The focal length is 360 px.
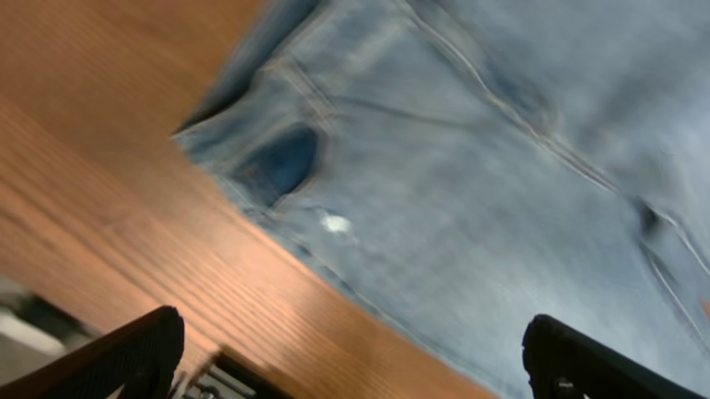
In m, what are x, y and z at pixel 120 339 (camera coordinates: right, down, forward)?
(-0.048, 0.028, 0.072)

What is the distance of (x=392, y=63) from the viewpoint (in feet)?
0.90

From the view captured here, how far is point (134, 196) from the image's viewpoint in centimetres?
30.3

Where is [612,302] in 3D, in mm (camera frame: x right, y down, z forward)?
(251, 99, 348)

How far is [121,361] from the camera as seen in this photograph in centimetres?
7.1

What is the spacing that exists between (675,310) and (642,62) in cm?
24.8

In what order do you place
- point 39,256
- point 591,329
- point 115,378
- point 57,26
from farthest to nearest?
point 591,329 > point 39,256 > point 57,26 > point 115,378

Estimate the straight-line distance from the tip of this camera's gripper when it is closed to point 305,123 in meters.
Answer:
0.22

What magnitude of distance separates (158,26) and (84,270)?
227 millimetres

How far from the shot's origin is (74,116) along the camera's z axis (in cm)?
28.1

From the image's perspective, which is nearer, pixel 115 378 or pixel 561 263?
pixel 115 378

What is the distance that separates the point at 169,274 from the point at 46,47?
201mm

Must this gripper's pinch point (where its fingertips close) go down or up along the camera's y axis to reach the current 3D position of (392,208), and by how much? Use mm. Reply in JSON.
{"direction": "up", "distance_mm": 26}

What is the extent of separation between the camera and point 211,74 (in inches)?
10.76

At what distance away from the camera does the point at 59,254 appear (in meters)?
0.32

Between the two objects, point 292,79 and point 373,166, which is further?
point 373,166

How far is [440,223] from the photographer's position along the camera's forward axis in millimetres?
317

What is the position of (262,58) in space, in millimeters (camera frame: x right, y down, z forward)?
(-70, -107, 270)

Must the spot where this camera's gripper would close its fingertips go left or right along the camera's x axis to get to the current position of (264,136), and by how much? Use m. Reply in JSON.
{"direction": "left", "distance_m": 0.072}

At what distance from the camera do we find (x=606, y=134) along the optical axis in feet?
0.97

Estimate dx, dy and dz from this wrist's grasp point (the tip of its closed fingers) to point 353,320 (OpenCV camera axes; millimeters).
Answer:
(-2, 83, 253)

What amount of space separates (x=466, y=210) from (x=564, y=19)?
0.16m

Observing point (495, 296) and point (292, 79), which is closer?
point (292, 79)

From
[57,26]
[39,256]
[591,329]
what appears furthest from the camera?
[591,329]

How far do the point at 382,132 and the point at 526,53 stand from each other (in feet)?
0.41

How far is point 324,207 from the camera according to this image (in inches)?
12.21

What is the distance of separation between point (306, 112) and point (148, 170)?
141mm
